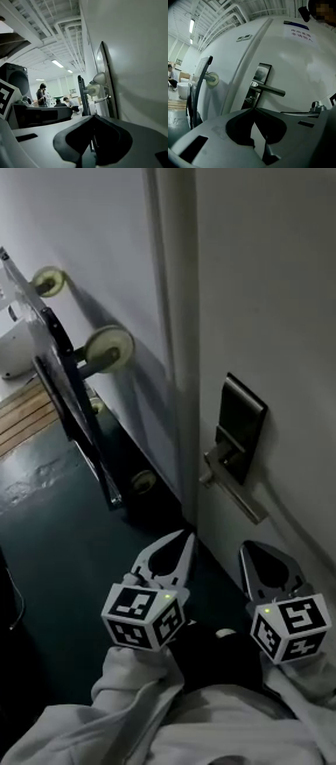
Q: How distant is the surface at (116,64) from the plate at (99,78)? I need it in cm.
A: roughly 7.6 centimetres
Q: How much distance lies between the surface at (44,81) and the surface at (54,108), point to point? I need it in cm.
A: roughly 441.7 centimetres
Q: How far is it from the surface at (102,118) over to the surface at (36,85)? I need it in cm.
A: roughly 474.3 centimetres
Q: farther from camera: the surface at (44,81) or the plate at (99,78)?
A: the surface at (44,81)
Q: Looking at this photo, what's the depth of the surface at (128,34)? I need it in cm.
A: roughly 7.4 centimetres
Q: How far does the surface at (67,84) lie from the point of view of this shot? I need it in cm.
A: roughly 411.4 centimetres
Q: Looking at this photo, what's the depth of the surface at (36,85)? I need it in cm.
A: roughly 375.4 centimetres
Q: Compute the depth of the surface at (54,108) in camera coordinates. I need it in cm.
A: roughly 12.8 centimetres
